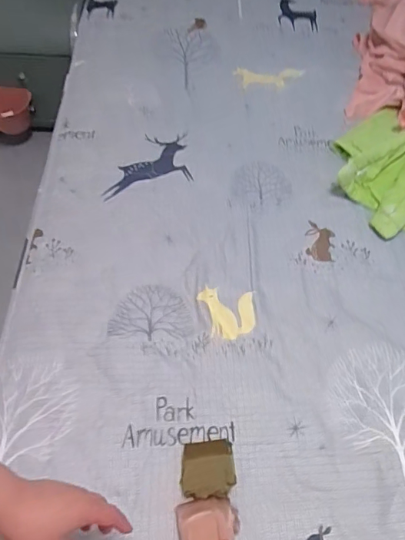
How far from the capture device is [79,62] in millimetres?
1204

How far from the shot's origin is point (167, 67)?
1163 millimetres

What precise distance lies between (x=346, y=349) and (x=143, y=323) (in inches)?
14.45

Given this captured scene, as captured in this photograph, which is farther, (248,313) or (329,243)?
(329,243)

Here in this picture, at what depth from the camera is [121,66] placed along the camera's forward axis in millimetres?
1193

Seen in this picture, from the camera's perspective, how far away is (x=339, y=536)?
0.663 metres

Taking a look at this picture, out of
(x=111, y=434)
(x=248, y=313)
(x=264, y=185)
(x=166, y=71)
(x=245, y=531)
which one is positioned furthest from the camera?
(x=166, y=71)

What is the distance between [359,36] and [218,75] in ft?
1.307

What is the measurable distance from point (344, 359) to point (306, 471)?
199mm

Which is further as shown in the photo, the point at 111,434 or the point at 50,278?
the point at 50,278

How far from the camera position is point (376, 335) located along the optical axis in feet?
2.723

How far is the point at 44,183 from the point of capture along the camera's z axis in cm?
104.3

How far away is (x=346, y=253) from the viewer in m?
0.914

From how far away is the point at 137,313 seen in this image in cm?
85.0

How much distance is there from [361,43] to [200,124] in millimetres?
524

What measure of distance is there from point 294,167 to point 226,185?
0.168 meters

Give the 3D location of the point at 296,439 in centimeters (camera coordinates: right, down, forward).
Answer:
(15.1, 26.6, 73.5)

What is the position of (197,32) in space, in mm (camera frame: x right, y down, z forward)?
(-13, -660, 1237)

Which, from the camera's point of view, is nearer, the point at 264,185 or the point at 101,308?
the point at 101,308

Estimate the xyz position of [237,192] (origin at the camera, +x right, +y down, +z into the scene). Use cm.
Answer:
(7.8, -17.4, 99.8)

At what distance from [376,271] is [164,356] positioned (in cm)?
44.6

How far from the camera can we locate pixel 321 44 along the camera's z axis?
1.221 meters

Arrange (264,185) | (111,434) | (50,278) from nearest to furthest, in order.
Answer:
1. (111,434)
2. (50,278)
3. (264,185)
